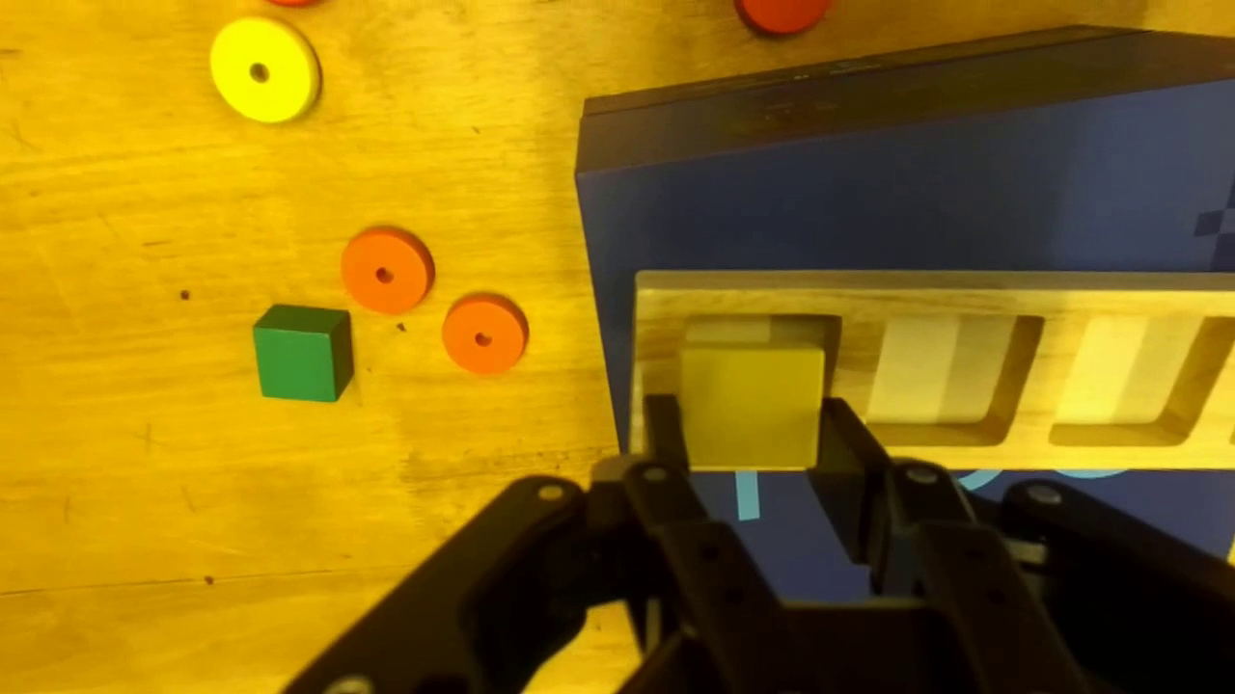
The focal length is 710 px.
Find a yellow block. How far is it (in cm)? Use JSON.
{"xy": [754, 409], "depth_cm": 15.8}
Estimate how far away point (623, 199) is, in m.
0.170
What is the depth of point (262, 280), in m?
0.304
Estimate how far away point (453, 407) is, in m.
0.336
